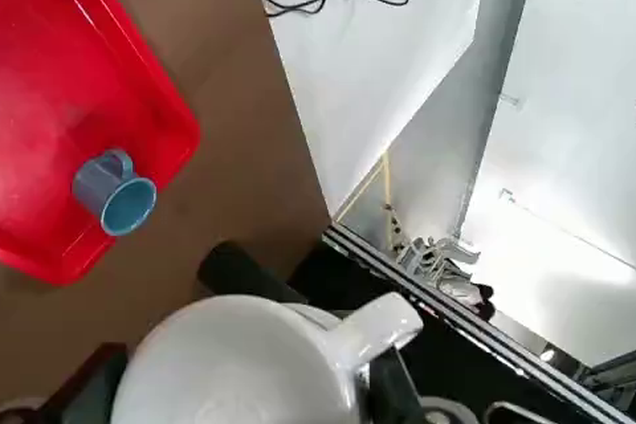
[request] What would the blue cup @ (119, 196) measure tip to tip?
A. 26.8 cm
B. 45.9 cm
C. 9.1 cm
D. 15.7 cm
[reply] C.
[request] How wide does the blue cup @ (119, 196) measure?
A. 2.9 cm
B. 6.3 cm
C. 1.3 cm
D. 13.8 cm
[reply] B.
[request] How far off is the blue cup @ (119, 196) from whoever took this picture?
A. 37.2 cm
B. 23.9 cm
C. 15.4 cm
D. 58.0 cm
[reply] D.
